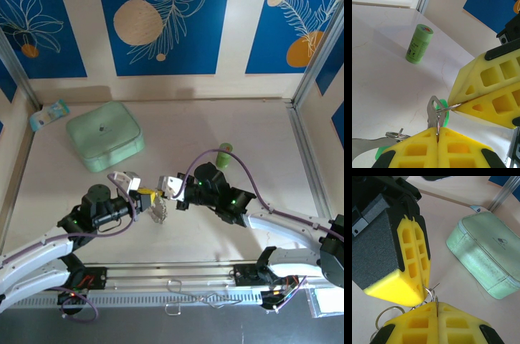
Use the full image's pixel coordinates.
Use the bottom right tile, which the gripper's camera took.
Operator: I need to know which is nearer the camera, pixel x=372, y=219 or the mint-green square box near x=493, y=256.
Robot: pixel x=372, y=219
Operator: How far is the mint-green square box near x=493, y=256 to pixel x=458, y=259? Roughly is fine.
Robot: 11 cm
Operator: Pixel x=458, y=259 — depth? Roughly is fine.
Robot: 42 cm
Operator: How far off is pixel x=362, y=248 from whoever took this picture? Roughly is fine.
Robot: 9 cm
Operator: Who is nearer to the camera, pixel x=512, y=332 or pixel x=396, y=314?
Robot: pixel x=396, y=314
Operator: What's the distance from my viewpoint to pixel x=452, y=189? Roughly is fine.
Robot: 65 cm
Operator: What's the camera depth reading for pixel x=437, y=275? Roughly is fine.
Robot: 36 cm
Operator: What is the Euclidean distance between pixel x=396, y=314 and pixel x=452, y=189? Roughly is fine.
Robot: 60 cm
